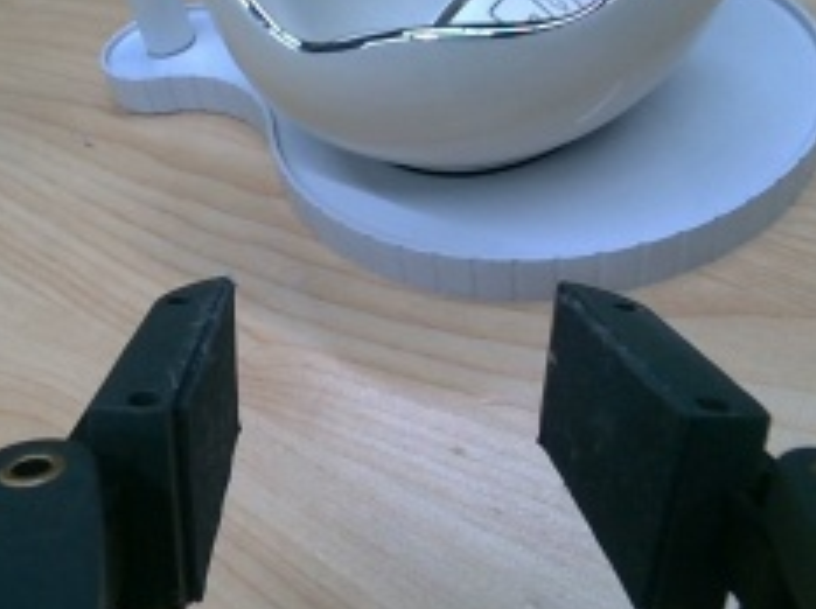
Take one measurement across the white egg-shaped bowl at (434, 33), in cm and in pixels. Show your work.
Actual size ~ 10.9 cm
Edge pixels: (222, 33), (695, 33)
Size in pixels = 695 - 222 = 473 px
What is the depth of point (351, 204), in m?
0.216
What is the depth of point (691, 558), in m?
0.078
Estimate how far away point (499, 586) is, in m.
0.152
